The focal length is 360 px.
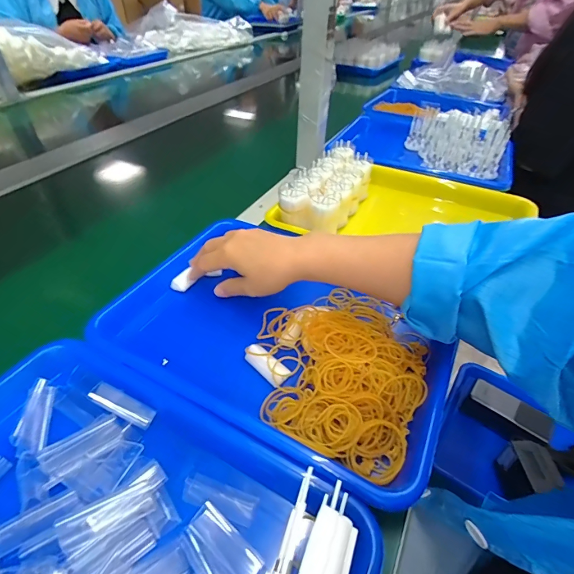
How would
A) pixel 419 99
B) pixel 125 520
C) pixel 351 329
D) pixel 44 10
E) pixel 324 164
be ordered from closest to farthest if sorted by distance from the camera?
pixel 125 520
pixel 351 329
pixel 324 164
pixel 419 99
pixel 44 10

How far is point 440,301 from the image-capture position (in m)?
0.287

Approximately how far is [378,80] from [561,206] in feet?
2.518

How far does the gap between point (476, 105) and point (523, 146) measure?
0.177 metres

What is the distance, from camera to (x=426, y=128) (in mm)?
759

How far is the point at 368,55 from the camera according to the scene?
132.7cm

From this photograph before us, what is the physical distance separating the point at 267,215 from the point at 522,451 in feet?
1.621

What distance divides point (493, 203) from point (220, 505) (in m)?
0.543

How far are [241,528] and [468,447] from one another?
52.1 cm

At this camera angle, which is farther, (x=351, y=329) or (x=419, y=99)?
(x=419, y=99)

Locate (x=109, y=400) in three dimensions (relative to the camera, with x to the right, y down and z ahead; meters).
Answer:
(-0.148, 0.095, 0.302)

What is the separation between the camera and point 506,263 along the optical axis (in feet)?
0.865

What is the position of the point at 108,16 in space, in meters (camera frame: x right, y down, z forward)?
(-0.754, -1.146, 1.525)

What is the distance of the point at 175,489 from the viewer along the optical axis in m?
0.272

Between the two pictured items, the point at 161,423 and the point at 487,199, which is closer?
the point at 161,423

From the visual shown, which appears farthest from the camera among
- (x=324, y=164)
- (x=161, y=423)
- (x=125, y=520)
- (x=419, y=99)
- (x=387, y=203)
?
(x=419, y=99)

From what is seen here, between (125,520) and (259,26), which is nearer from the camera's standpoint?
(125,520)

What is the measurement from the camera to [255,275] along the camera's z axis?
13.86 inches

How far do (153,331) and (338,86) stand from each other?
4.416 ft

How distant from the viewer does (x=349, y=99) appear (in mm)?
1426

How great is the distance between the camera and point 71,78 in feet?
3.733

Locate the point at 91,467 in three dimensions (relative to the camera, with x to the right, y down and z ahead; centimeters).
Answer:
(-15.1, 13.9, 27.8)

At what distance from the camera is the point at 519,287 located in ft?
0.864
